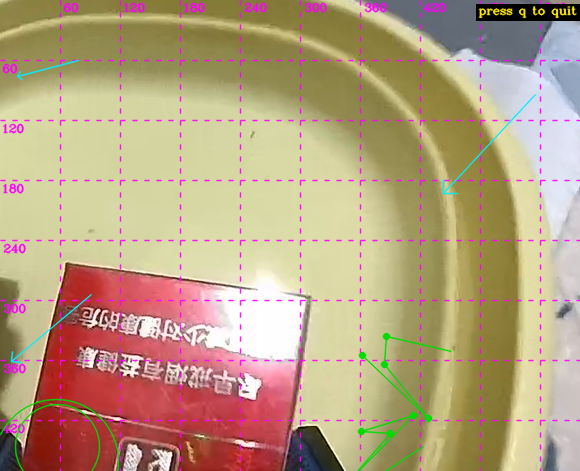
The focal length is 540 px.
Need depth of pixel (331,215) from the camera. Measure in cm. Close to 17.2 centimeters.
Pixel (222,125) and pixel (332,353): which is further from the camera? Pixel (222,125) sits farther back.
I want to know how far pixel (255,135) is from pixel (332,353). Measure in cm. 7.7 centimeters or so.
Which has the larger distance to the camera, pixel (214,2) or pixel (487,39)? Pixel (487,39) is further.
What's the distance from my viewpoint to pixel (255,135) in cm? About 18.2 centimeters.
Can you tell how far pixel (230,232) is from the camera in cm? 17.3 centimeters, roughly.
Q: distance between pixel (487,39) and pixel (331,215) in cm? That's roughly 13.9 centimeters.
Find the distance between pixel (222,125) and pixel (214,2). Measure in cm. About 4.7 centimeters apart.
